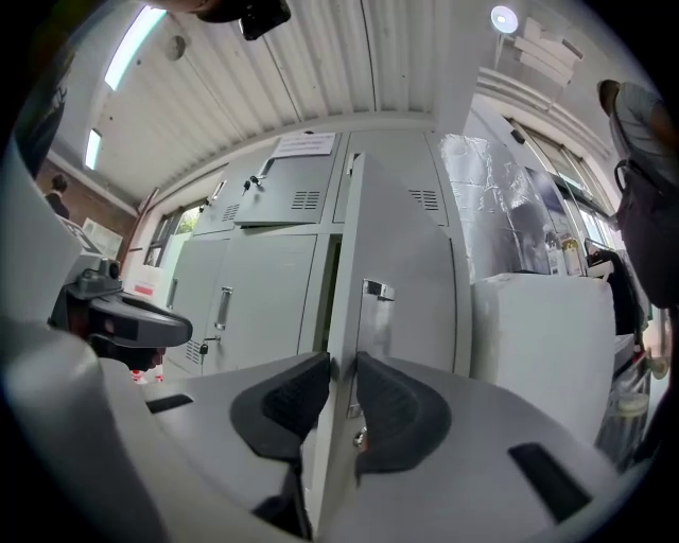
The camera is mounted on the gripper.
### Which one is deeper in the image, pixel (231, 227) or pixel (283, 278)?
pixel (231, 227)

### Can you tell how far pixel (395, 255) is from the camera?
about 5.8 inches

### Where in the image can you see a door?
(408, 285)

